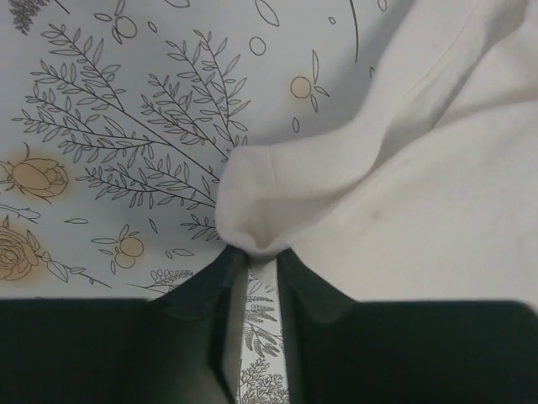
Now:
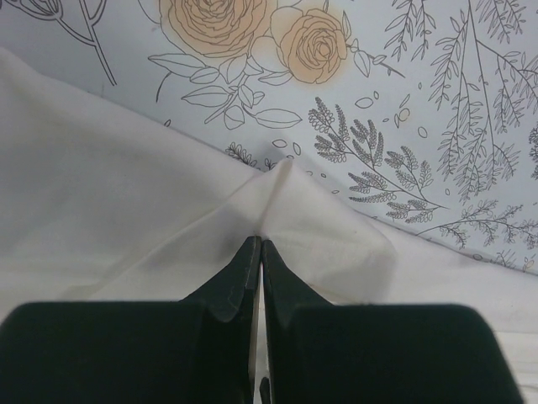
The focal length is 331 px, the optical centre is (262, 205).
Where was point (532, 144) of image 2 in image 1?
out of view
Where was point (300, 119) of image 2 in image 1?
out of view
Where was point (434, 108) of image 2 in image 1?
out of view
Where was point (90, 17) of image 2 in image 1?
out of view
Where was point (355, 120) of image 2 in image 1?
out of view
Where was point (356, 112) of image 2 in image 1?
out of view
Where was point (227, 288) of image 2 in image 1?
on the gripper
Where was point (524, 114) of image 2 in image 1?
out of view
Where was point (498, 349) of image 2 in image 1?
on the gripper
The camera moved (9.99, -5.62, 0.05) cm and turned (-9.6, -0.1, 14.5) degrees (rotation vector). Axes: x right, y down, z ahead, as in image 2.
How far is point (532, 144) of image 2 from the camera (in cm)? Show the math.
Same point in image 1: out of view, so can't triangulate
Depth ≈ 18.9 cm
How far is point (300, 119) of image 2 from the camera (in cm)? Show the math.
Same point in image 1: out of view, so can't triangulate
Depth ≈ 14.1 cm
